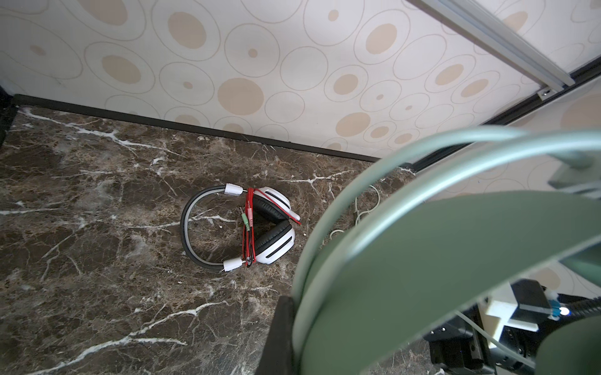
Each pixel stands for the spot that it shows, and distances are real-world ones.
**Between the point at (478, 336) and the point at (461, 101), what's the distance?**
Around 576 mm

**Check whether the distance from the camera to the point at (237, 354) is below 260 mm. (Y/N)**
N

**depth from camera for the point at (84, 90)**
Around 424 mm

**does the point at (231, 276) sit further than 200 mm away from the lens
(Y/N)**
Y

